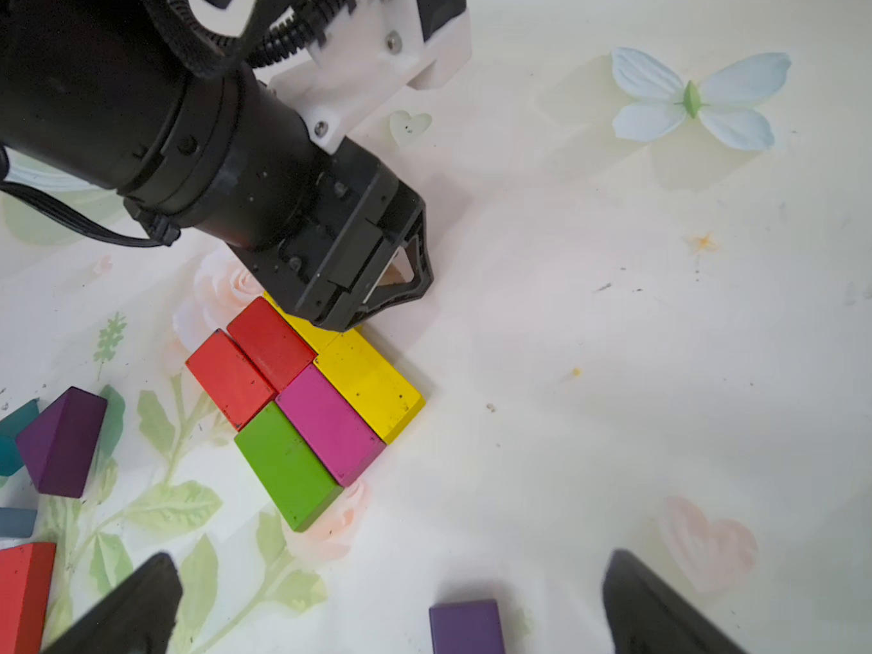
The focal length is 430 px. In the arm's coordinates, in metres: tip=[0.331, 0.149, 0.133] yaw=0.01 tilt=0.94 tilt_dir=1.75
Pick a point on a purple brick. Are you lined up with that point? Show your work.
Purple brick: at (467, 640)
Going straight down, the gripper lands at: (452, 560)
Error right in the picture ≈ 0.006 m
Error up in the picture ≈ -0.028 m
Picture right, in the arm's axes = (cos(yaw), sin(yaw)) = (cos(0.01), sin(0.01)) = (1.000, 0.010)
Picture up, in the arm's axes = (-sin(yaw), cos(yaw)) = (-0.010, 1.000)
Move = error right * picture right + error up * picture up = 0.006 * (1.000, 0.010) + (-0.028) * (-0.010, 1.000) = (0.006, -0.028) m
New position = tip + move = (0.331, 0.149) + (0.006, -0.028) = (0.337, 0.121) m
Length of the move = sqrt(0.006^2 + (-0.028)^2) = 0.029 m
Lined up (within 0.02 m)? 0.029 >= 0.02, so no
